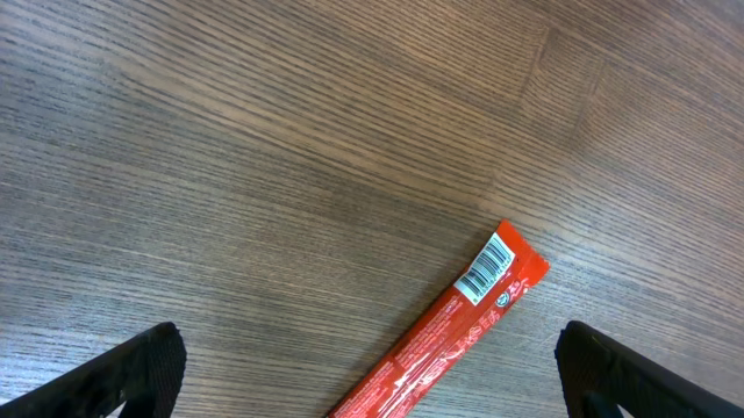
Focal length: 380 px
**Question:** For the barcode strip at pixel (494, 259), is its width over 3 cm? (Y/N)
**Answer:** N

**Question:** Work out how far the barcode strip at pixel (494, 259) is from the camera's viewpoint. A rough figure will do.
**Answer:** Estimated at 18 cm.

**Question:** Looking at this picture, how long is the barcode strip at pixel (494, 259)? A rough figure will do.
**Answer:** 3 cm.

